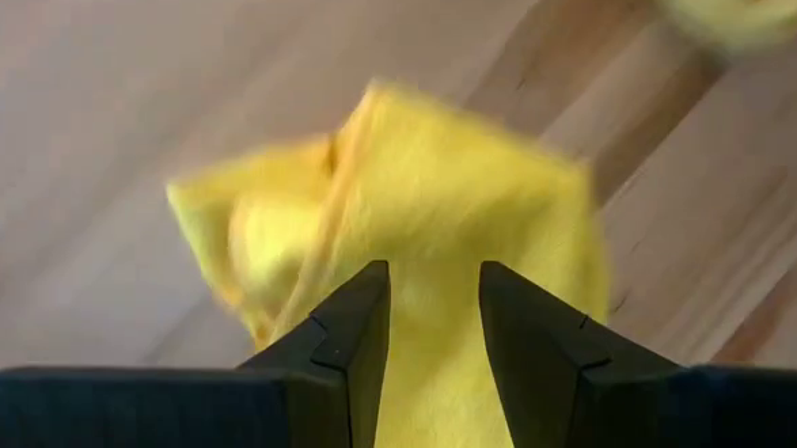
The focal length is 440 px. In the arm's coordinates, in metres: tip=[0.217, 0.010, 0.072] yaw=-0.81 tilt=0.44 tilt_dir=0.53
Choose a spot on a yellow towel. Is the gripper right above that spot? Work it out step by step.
Yellow towel: pixel (744, 2)
Going straight down, the gripper lands at: (405, 268)
Error right in the picture ≈ 0.139 m
Error up in the picture ≈ 0.109 m
Picture right, in the arm's axes = (cos(yaw), sin(yaw)) = (cos(-0.81), sin(-0.81)) = (0.689, -0.724)
Picture up, in the arm's axes = (-sin(yaw), cos(yaw)) = (0.724, 0.689)
Move = error right * picture right + error up * picture up = 0.139 * (0.689, -0.724) + 0.109 * (0.724, 0.689) = (0.175, -0.026) m
Goal = tip + move = (0.217, 0.010) + (0.175, -0.026) = (0.392, -0.016) m
Distance to move = sqrt(0.175^2 + (-0.026)^2) = 0.177 m
Lined up (within 0.02 m)? 0.177 >= 0.02, so no
